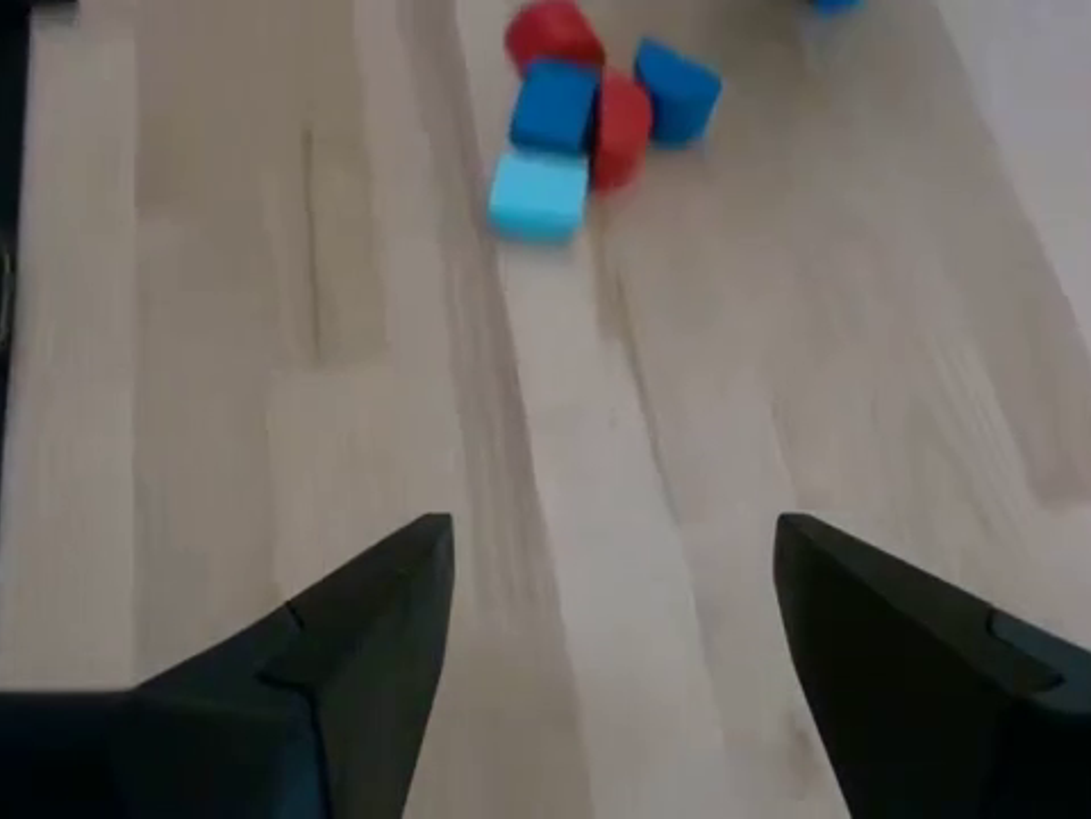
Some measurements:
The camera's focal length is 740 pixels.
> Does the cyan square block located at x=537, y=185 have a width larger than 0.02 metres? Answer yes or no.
yes
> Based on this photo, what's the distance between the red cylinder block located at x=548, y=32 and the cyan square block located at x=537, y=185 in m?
It comes to 0.077 metres.
